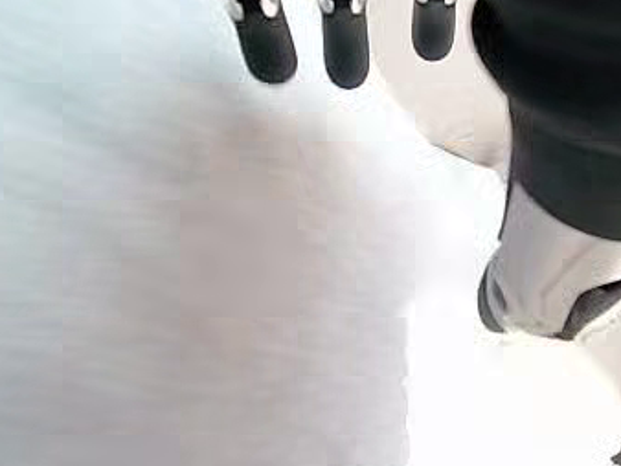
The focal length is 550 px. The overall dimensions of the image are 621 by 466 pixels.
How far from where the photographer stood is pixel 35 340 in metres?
0.111

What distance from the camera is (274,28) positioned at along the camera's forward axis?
133 mm

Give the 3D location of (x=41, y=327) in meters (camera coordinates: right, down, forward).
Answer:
(-0.045, 0.016, 0.111)

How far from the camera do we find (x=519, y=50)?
0.066m

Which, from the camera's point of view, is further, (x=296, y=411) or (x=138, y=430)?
(x=296, y=411)

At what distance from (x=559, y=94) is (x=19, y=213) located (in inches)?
3.65

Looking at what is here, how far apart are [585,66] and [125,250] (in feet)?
0.313

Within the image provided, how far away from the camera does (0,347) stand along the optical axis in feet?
0.351

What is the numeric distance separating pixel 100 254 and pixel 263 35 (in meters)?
0.060

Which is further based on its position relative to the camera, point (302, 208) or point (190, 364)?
point (302, 208)

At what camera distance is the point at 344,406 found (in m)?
0.175

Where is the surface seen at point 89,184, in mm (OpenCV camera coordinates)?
(-41, -10, 119)

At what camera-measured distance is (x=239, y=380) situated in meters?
0.144

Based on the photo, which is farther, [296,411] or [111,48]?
[296,411]

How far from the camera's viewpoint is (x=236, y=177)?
148 millimetres

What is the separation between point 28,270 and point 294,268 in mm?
69

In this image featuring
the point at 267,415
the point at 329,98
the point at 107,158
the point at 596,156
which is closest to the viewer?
the point at 596,156

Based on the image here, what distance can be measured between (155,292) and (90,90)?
0.043 metres

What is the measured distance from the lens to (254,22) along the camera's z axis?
13.0cm

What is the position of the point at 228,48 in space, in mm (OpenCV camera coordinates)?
(-20, -47, 147)

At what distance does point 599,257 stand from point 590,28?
0.050m

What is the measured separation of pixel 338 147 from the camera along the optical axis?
7.53 inches

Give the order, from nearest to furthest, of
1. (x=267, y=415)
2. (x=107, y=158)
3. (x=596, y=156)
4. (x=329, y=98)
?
1. (x=596, y=156)
2. (x=107, y=158)
3. (x=267, y=415)
4. (x=329, y=98)
